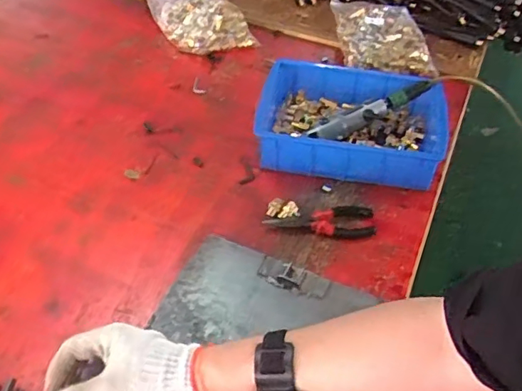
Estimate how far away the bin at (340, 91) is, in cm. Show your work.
Endpoints: (254, 113), (449, 140)
True size ≈ 33.1 cm
Size in pixels = √((449 − 254)² + (140 − 113)²) = 197 px
Focal length ≈ 530 px
Distance = focal length × true size ÷ size in pixels = 530 × 33.1 ÷ 197 = 89.1 cm
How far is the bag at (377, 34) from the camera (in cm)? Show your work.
Endpoints: (330, 2), (437, 74)
True size ≈ 27.1 cm
Size in pixels = √((437 − 330)² + (74 − 2)²) = 129 px
Distance = focal length × true size ÷ size in pixels = 530 × 27.1 ÷ 129 = 111.3 cm
